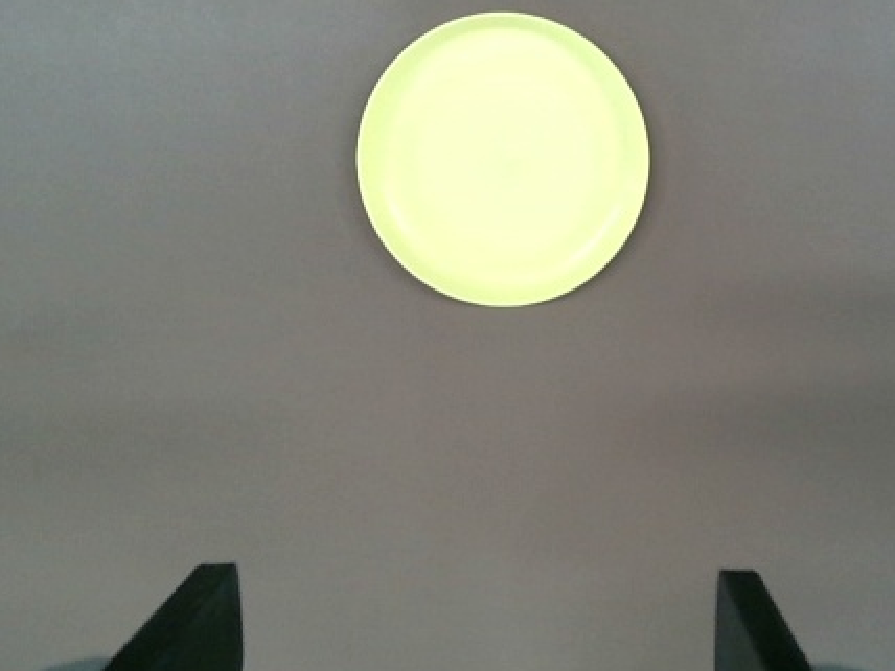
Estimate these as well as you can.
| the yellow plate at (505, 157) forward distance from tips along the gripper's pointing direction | 38 centimeters |
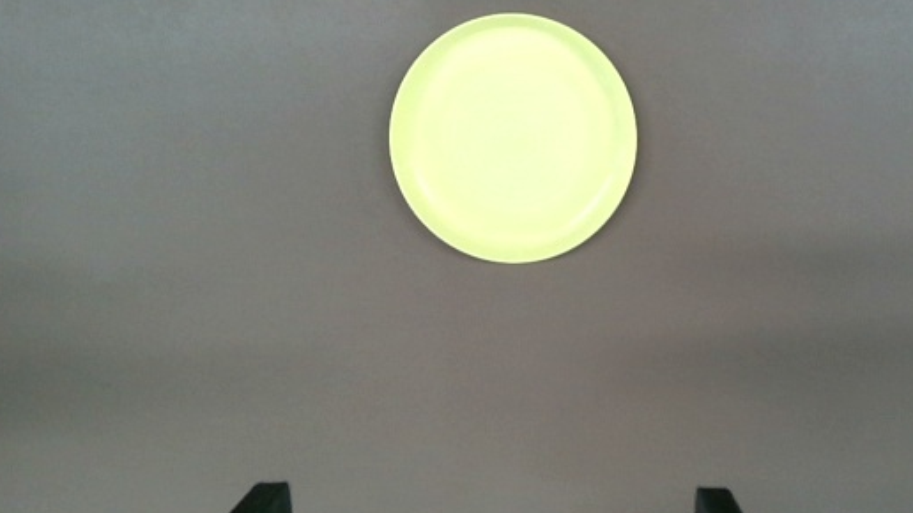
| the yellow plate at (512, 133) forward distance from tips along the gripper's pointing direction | 38 centimeters |
